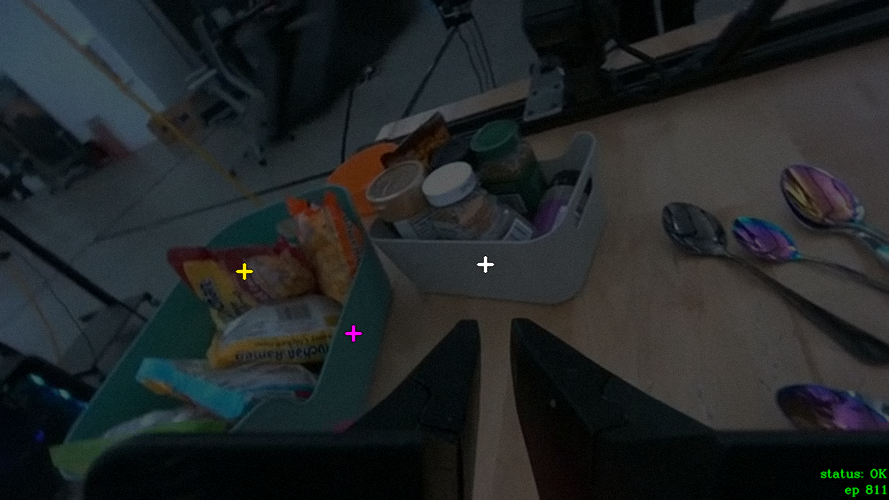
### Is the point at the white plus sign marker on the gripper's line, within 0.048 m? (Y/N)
N.

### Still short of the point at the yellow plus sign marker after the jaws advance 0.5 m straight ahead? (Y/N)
N.

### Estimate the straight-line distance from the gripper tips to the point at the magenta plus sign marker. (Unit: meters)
0.279

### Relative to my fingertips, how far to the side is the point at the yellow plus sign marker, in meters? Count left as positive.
0.189

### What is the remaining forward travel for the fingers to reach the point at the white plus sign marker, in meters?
0.240

